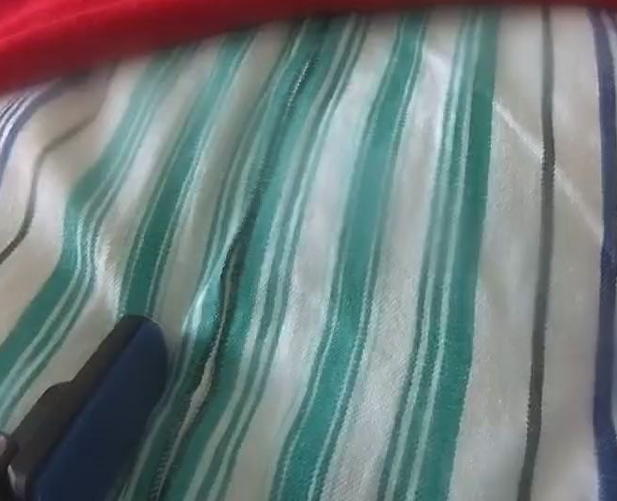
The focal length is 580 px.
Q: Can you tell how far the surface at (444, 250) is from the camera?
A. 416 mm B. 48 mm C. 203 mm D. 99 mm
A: D
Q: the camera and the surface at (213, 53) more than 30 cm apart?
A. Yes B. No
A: B
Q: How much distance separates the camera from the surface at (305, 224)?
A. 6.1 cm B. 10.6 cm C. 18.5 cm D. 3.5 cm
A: B
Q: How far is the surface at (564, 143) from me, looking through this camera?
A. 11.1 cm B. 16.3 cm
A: A
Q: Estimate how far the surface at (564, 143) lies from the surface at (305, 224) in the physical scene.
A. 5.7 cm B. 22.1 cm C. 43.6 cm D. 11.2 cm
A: A
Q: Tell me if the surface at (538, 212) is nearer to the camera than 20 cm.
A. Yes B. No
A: A
